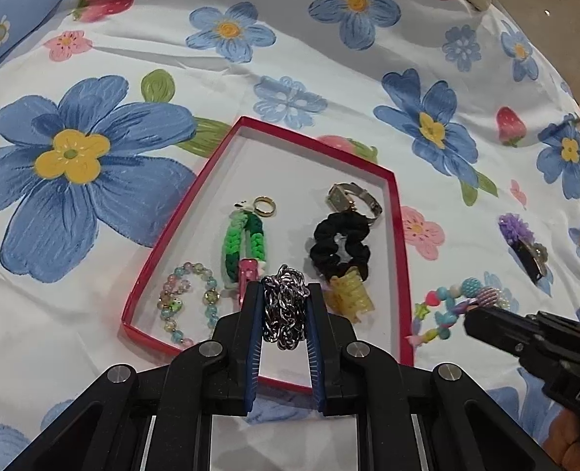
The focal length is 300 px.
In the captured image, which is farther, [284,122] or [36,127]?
[284,122]

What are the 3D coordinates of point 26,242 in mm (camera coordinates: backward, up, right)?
(-175, -10, -211)

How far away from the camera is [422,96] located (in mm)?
537

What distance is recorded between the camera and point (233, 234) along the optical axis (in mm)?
255

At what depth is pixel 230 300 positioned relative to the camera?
0.228 m

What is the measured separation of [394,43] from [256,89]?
29.3 centimetres

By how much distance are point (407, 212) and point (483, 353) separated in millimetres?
204

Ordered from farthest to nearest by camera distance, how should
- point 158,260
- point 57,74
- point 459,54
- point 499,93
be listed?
point 499,93 > point 459,54 > point 57,74 > point 158,260

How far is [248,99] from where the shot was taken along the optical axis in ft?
1.303

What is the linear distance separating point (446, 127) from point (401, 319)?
48.3 centimetres

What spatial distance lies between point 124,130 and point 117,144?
0.023 m

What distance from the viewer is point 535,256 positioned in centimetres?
40.4

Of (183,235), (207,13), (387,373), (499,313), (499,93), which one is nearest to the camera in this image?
(387,373)

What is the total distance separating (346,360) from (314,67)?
493mm

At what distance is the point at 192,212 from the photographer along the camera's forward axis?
10.20 inches

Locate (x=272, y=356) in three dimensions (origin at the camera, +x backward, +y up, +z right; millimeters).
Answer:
(-211, -90, -13)

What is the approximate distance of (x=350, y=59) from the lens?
471 mm

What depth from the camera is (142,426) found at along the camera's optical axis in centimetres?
6.3

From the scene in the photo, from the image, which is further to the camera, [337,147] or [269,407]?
[337,147]

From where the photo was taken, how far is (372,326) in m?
0.253

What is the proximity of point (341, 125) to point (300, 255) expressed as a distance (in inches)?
9.66

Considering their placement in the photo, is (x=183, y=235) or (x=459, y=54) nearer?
(x=183, y=235)

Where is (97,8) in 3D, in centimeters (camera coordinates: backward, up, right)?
(-32.7, 38.3, -33.0)
